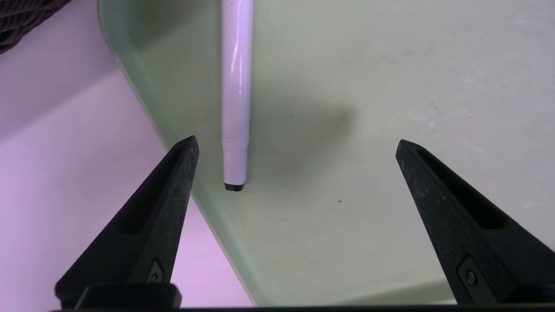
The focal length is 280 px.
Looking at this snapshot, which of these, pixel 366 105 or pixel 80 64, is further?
pixel 80 64

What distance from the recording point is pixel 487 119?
0.505ft

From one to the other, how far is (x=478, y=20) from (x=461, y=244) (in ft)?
0.404

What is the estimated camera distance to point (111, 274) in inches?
2.48

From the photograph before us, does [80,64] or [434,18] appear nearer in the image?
[434,18]

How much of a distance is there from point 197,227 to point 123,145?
8.0 cm

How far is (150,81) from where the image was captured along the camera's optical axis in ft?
0.587

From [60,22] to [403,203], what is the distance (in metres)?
0.250

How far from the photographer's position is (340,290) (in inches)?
8.07

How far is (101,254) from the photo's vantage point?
0.067m

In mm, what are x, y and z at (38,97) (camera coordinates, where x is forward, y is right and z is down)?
(199, -172, -44)

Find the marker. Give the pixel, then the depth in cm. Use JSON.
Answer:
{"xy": [235, 86], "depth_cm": 15.9}

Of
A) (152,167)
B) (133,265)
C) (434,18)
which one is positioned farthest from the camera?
(152,167)

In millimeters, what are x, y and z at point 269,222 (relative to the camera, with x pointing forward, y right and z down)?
(197, -6, 46)

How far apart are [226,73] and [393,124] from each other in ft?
0.331

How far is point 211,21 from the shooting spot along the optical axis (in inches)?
6.37

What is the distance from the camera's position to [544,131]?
0.494 feet

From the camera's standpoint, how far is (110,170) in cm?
20.7
